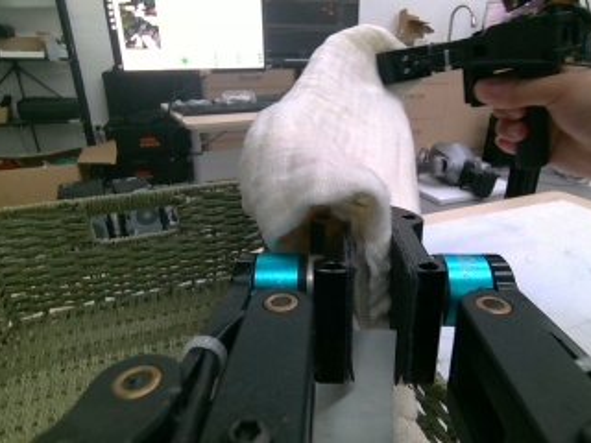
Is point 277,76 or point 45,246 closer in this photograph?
point 45,246

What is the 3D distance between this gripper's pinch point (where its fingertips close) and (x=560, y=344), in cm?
6.0

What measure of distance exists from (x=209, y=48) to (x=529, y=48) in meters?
1.642

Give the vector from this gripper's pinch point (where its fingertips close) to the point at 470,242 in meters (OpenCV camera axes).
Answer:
(0.235, 0.023, 0.450)

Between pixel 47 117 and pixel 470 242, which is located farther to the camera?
pixel 47 117

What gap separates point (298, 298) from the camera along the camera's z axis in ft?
0.239

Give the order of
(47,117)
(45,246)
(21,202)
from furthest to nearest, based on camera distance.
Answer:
(47,117) → (21,202) → (45,246)

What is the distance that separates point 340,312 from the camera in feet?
0.261

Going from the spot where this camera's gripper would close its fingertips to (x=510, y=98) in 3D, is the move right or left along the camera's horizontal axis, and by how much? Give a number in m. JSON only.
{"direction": "right", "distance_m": 0.137}

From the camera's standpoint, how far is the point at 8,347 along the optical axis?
37.0 cm

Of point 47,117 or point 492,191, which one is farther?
point 47,117

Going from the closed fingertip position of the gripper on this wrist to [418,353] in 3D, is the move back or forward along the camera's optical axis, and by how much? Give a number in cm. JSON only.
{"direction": "back", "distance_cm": 3.2}

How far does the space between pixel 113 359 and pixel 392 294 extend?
33.3 cm

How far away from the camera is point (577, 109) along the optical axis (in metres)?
0.256

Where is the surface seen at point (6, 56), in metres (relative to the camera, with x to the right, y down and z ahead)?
(-1.695, -0.974, 2.468)

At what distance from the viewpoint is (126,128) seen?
2.673 meters

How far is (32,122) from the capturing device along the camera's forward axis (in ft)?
8.709

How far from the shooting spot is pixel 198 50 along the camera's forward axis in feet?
5.524

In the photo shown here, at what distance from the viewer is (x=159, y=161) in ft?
9.150

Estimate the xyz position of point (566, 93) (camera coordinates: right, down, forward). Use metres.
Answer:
(0.183, -0.087, 0.258)

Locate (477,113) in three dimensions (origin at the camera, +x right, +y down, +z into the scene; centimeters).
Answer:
(150.8, -89.7, 321.6)

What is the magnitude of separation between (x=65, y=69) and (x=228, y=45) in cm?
165.8

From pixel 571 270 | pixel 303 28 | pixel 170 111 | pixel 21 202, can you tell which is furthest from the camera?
pixel 21 202

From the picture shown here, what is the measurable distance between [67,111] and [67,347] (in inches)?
108.76

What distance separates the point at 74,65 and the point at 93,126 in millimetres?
420

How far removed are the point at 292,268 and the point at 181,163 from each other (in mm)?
2873

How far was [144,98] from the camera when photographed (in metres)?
2.863
